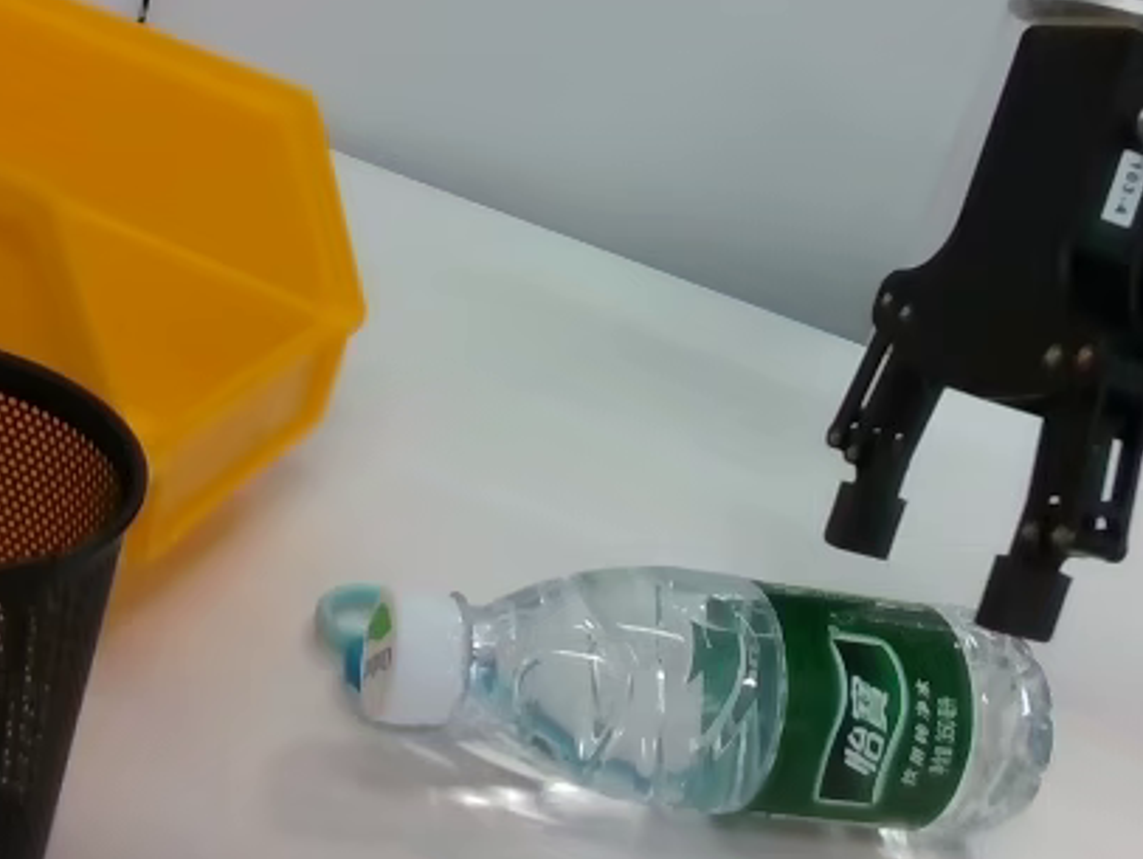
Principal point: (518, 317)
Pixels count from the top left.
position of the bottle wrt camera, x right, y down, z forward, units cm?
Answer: (4.5, 9.1, 41.6)
